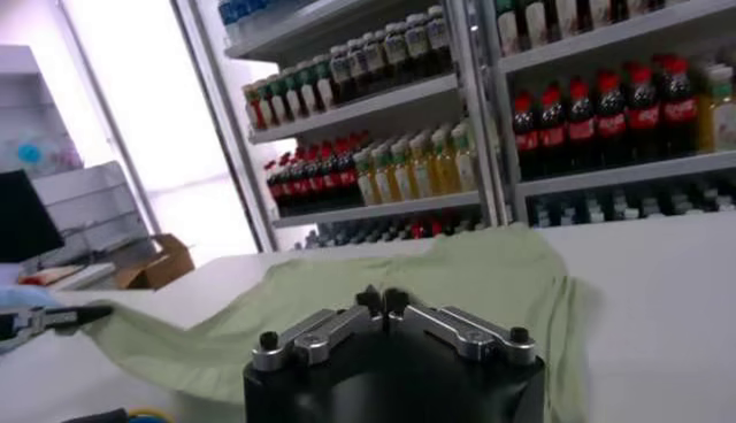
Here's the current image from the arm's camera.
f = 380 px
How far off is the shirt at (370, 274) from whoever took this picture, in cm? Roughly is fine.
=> It's about 64cm away.
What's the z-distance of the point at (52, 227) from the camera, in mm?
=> Close to 1495mm.
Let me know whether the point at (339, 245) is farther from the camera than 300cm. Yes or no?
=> No
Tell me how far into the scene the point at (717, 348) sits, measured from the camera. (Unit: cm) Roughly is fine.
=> 33cm from the camera.
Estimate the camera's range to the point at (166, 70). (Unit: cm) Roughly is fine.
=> Somewhere near 250cm.
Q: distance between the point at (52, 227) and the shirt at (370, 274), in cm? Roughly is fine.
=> Somewhere around 153cm.
